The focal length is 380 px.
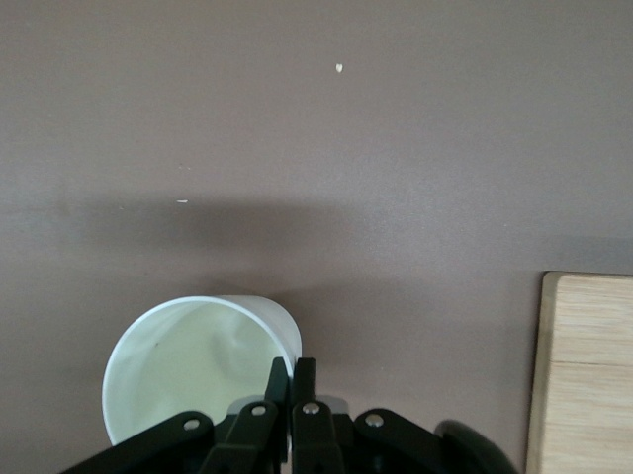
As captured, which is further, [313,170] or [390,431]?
[313,170]

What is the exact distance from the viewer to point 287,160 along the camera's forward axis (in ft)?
0.777

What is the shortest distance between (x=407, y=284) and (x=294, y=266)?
7.2 centimetres

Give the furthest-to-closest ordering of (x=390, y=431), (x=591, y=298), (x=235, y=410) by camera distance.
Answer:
(x=591, y=298), (x=235, y=410), (x=390, y=431)

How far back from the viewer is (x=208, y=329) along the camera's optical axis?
0.213m

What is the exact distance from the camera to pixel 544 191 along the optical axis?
0.238 meters

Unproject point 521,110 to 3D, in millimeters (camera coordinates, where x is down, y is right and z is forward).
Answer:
(-80, 126, 236)

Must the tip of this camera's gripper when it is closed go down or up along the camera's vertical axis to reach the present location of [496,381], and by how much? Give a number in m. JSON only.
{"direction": "down", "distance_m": 0.032}

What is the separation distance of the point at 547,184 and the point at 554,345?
9.9 centimetres

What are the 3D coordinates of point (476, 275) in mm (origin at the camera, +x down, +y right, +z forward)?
(23, 99, 240)

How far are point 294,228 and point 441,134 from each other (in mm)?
108

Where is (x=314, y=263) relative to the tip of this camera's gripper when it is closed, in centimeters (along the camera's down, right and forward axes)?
(-4.4, 0.8, 7.5)

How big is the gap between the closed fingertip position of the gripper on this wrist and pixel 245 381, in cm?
6.9

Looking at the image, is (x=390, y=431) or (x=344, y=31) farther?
(x=344, y=31)

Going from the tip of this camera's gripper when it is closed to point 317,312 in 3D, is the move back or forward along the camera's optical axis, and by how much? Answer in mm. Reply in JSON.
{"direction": "forward", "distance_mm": 77}

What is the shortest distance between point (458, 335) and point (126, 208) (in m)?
0.223

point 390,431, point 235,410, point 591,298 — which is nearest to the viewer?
point 390,431

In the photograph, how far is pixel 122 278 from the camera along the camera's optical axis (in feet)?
0.785

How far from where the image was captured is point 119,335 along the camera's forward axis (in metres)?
0.241

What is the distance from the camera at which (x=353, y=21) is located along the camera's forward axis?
0.234m

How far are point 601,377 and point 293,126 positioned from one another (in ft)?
0.787

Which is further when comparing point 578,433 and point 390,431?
point 578,433

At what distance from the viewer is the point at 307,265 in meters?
0.239

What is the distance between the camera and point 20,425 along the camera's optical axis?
0.794ft

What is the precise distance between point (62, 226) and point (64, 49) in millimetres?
109

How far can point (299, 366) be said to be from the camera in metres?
0.149

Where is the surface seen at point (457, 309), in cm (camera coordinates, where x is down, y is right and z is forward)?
(4.5, 8.7, 24.1)
